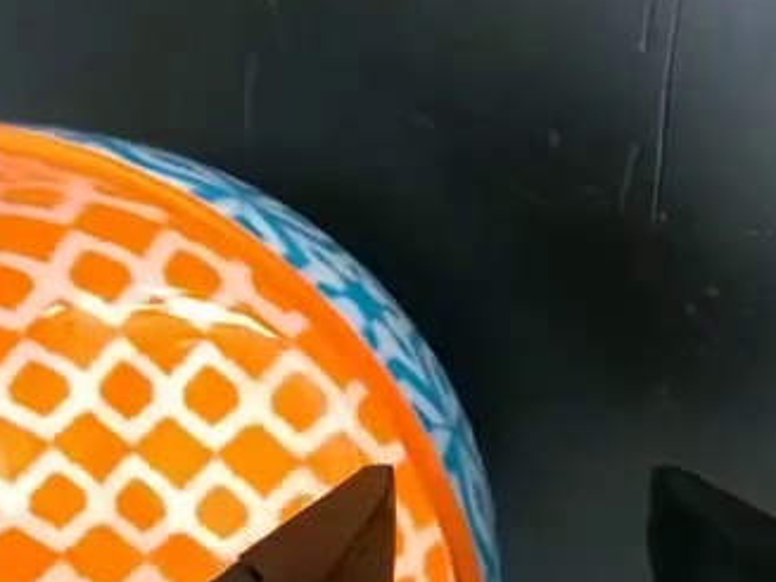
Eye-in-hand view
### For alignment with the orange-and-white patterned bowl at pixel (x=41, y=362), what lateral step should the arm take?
Left 9.0 centimetres.

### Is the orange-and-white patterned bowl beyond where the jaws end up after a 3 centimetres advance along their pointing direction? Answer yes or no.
Yes.

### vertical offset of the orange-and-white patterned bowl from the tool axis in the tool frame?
Up 0.3 centimetres.

